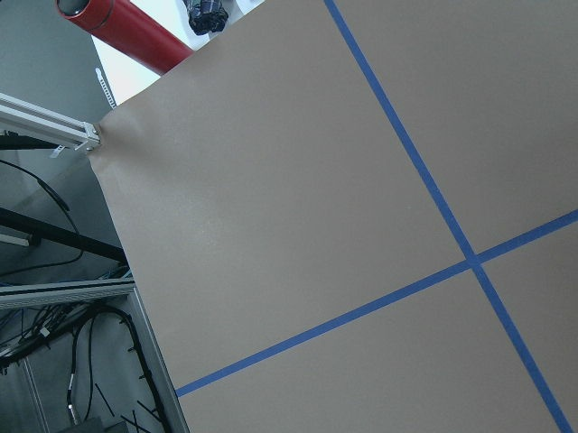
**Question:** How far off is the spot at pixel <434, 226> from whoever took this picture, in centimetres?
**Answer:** 44.0 centimetres

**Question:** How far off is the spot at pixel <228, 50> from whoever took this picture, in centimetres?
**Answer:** 54.5 centimetres

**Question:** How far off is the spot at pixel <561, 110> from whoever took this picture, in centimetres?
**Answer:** 40.8 centimetres

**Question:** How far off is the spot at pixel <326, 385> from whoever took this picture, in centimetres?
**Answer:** 46.6 centimetres

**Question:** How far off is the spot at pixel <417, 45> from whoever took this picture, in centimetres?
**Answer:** 46.1 centimetres

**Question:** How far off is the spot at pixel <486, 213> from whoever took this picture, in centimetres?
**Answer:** 42.4 centimetres

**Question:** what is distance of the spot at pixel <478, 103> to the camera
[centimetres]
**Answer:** 43.5 centimetres

